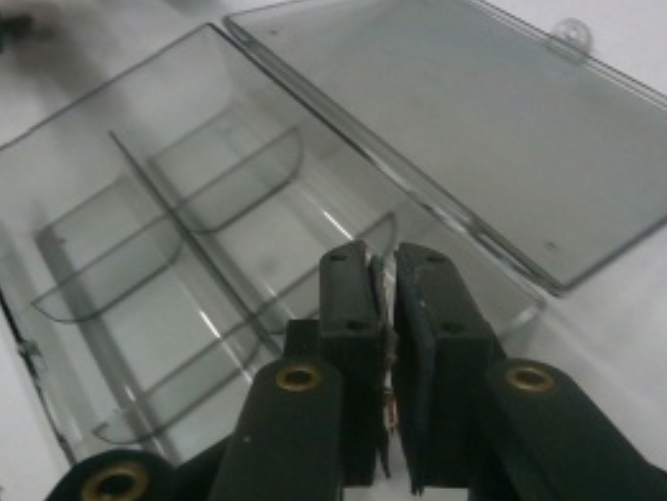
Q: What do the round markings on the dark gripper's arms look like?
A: Brass-coloured rings
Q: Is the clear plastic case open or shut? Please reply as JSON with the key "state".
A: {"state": "open"}
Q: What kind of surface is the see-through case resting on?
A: A white surface
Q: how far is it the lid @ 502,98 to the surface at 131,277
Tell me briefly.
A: Somewhere around 17.4 cm.
